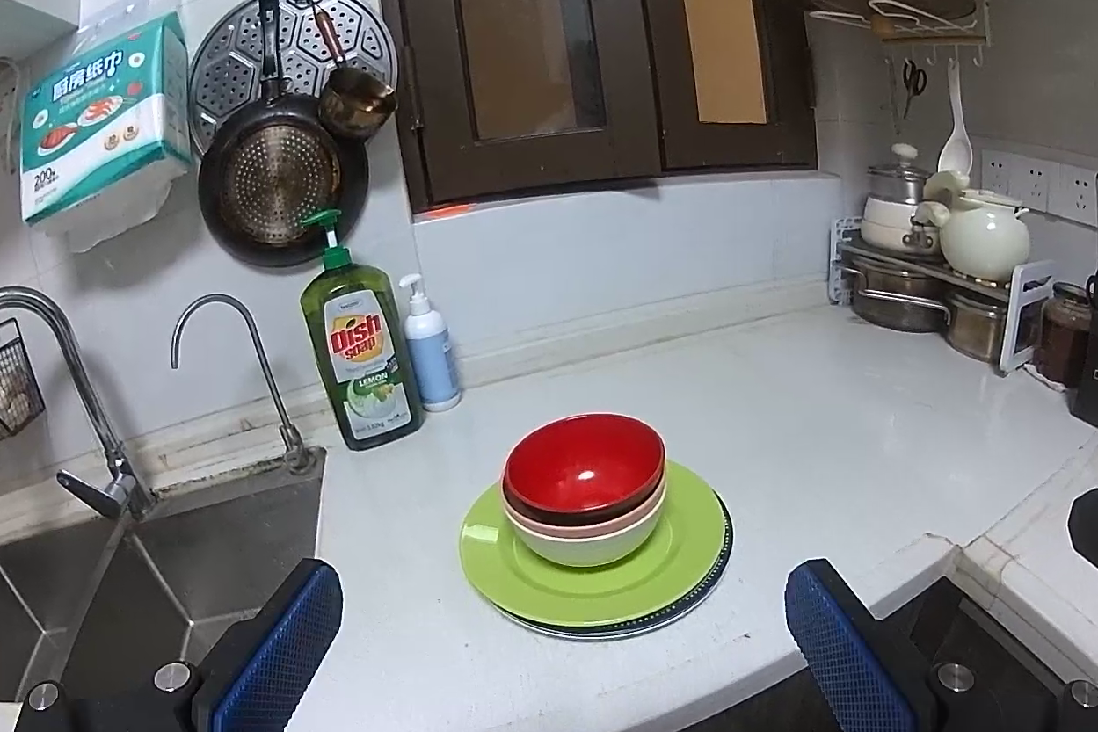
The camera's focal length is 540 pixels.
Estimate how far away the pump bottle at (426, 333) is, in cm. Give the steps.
True size ≈ 16.4 cm
Endpoints: (413, 274), (444, 410)
Size in the image = √((444 − 413)² + (410 − 274)²) = 139 px
Depth = focal length × true size / size in the image = 540 × 16.4 / 139 = 63.7 cm
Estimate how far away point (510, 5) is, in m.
0.559
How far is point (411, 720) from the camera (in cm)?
27.6
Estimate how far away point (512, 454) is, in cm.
37.8
